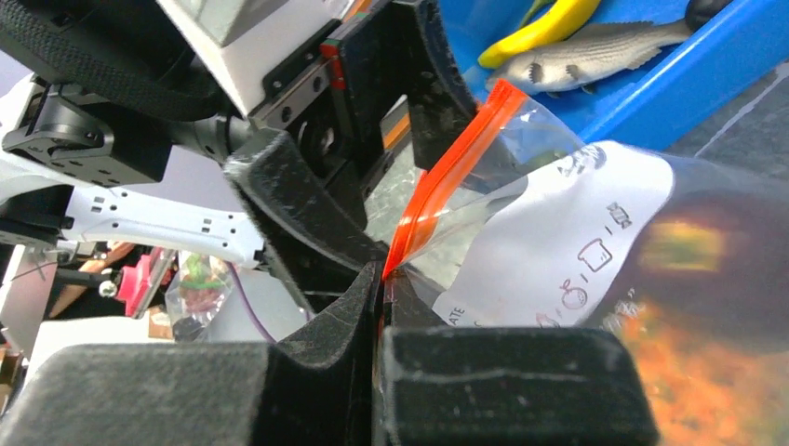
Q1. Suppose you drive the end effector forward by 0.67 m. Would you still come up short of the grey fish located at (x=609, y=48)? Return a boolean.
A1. False

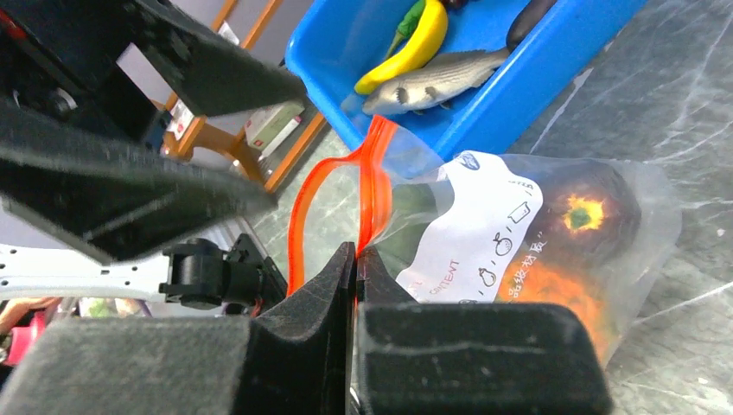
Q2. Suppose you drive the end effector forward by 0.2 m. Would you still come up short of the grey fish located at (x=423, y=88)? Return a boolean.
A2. True

